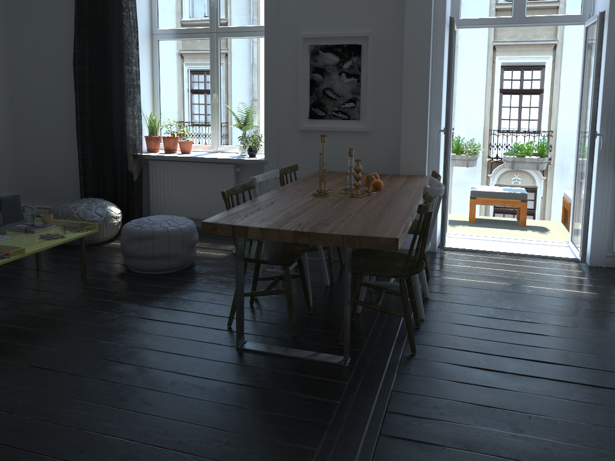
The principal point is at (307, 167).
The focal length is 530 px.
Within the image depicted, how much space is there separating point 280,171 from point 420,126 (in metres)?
1.32

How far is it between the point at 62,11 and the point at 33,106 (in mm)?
1125

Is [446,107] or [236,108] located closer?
[446,107]

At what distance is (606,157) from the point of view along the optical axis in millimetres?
4292

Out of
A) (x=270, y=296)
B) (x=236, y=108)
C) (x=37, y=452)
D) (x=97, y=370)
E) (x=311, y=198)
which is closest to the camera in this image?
(x=37, y=452)

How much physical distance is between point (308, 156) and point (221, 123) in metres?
1.29

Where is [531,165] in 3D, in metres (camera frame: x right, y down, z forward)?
(2.53, -0.02, 5.96)

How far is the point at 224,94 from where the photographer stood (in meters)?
5.78

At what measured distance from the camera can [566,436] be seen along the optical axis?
2.15m

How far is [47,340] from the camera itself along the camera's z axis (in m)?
2.95

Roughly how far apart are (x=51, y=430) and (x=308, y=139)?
132 inches

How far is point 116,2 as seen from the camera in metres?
5.33

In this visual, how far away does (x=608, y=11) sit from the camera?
4191mm

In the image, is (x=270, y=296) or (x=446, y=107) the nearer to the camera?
(x=270, y=296)

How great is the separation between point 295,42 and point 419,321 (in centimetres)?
288

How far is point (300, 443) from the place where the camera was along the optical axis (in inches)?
82.1

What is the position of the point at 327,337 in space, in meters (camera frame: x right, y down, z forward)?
(0.12, 0.97, 3.02)

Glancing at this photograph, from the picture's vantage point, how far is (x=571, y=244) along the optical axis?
475cm

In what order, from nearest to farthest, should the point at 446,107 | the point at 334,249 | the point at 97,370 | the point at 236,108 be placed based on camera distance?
the point at 97,370 < the point at 446,107 < the point at 334,249 < the point at 236,108

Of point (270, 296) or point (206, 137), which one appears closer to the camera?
point (270, 296)

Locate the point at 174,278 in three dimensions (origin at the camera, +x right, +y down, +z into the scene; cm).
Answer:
(-101, 84, 401)

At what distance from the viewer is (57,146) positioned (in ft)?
19.4

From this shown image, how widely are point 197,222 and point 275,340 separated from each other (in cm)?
286
